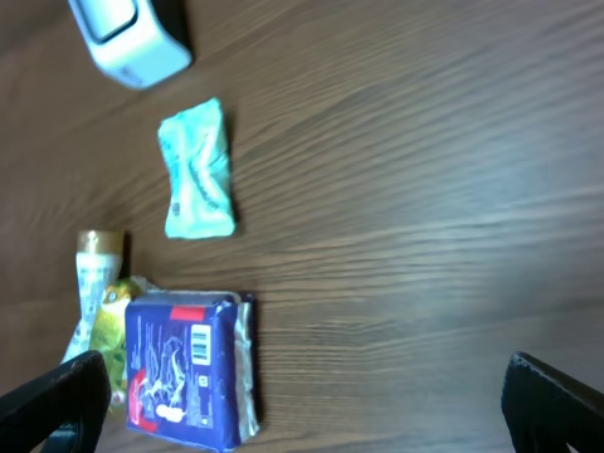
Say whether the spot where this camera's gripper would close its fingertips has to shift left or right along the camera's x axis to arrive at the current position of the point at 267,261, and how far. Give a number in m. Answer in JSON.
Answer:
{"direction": "left", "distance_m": 0.033}

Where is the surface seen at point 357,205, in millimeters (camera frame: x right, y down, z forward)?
(47, -18, 346)

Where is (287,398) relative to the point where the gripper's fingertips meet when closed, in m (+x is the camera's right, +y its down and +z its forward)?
(-0.013, 0.122, 0.277)

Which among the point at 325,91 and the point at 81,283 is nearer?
the point at 325,91

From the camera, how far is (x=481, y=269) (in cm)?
30.0

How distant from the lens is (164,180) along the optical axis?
45.2 centimetres

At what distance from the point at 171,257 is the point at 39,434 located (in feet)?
1.258

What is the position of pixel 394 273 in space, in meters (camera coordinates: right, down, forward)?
(0.075, 0.038, 0.330)

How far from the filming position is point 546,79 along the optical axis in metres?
0.283

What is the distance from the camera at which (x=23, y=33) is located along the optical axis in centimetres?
58.6

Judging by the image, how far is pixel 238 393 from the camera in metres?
0.353

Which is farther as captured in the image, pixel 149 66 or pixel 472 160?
pixel 149 66

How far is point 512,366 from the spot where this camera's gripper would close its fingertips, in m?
0.048

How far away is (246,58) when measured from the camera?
405 mm

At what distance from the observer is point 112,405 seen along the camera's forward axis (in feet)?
1.365

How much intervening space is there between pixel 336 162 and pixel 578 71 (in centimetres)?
18.5

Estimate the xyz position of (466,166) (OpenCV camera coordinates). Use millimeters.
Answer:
(124, -45, 307)

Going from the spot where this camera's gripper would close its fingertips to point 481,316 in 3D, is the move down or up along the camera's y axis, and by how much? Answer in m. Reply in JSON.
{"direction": "down", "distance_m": 0.032}

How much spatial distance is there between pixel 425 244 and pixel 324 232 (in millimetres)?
88

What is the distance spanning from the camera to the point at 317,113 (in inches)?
14.43

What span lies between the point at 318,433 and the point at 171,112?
35.8cm

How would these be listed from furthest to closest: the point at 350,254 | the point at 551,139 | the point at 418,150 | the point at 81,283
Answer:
the point at 81,283
the point at 350,254
the point at 418,150
the point at 551,139

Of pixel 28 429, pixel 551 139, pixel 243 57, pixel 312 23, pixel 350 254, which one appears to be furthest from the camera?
pixel 243 57

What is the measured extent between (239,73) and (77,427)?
14.92 inches

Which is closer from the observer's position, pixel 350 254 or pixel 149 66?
pixel 350 254

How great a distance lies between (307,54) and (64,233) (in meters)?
0.391

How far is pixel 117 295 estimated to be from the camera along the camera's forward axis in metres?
0.406
